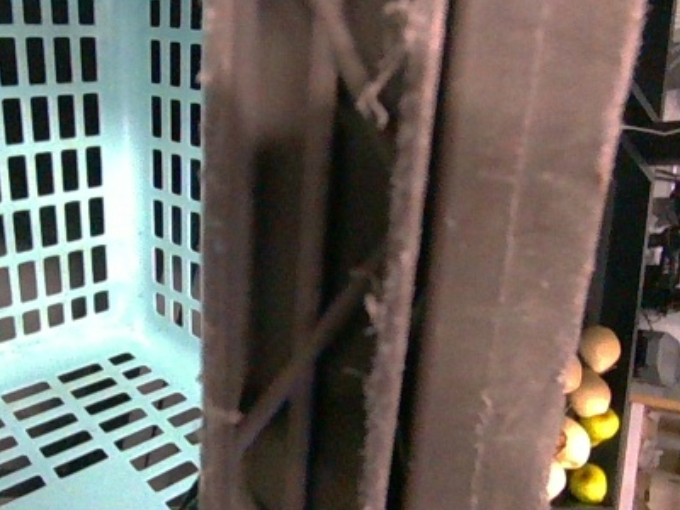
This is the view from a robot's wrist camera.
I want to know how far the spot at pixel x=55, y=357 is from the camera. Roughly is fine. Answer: I'd estimate 30 centimeters.
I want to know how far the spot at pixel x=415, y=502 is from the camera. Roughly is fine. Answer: I'd estimate 5 centimeters.
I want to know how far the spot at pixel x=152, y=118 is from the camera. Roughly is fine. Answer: I'd estimate 32 centimeters.
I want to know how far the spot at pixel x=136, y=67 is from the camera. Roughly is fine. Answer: I'd estimate 32 centimeters.
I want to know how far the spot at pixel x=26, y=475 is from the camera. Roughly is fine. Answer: I'd estimate 25 centimeters.
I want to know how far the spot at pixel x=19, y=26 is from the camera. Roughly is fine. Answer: I'd estimate 29 centimeters.
